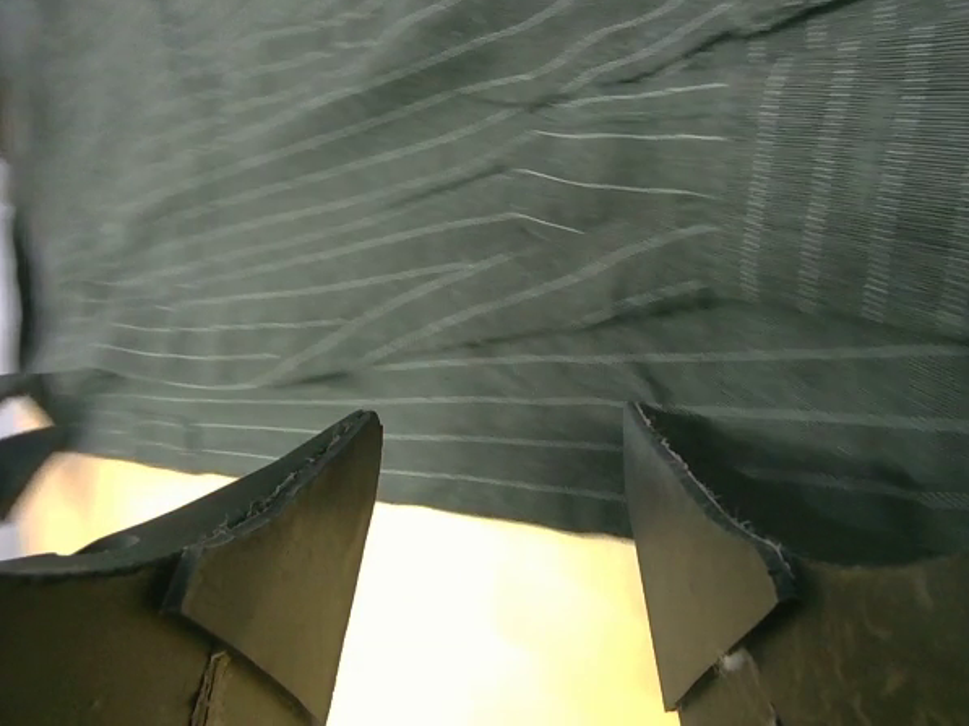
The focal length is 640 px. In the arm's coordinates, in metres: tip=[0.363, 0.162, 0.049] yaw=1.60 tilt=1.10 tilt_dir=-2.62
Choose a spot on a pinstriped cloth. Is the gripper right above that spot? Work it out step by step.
Pinstriped cloth: pixel (489, 197)
Where the gripper would land: (552, 417)
Gap right in the image ≈ -0.018 m
Gap up in the image ≈ 0.060 m
Image right, in the arm's axes = (cos(yaw), sin(yaw)) = (cos(1.60), sin(1.60)) = (-0.029, 1.000)
Image up, in the arm's axes = (-sin(yaw), cos(yaw)) = (-1.000, -0.029)
Move = gap right × image right + gap up × image up = -0.018 × (-0.029, 1.000) + 0.060 × (-1.000, -0.029) = (-0.059, -0.020) m
New position = tip + move = (0.363, 0.162) + (-0.059, -0.020) = (0.304, 0.142) m
Distance to move = √((-0.059)² + (-0.020)²) = 0.062 m
Lined up (within 0.02 m)? 0.062 ≥ 0.02, so no
